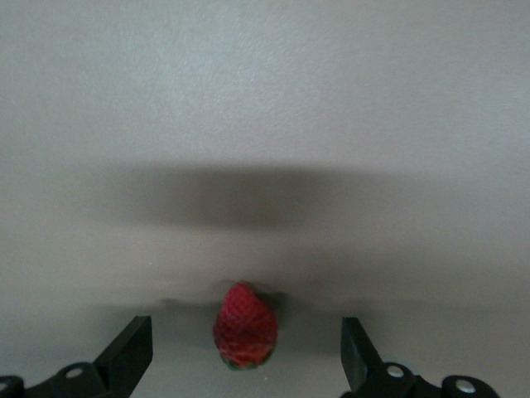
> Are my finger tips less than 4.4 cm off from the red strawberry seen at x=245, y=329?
yes
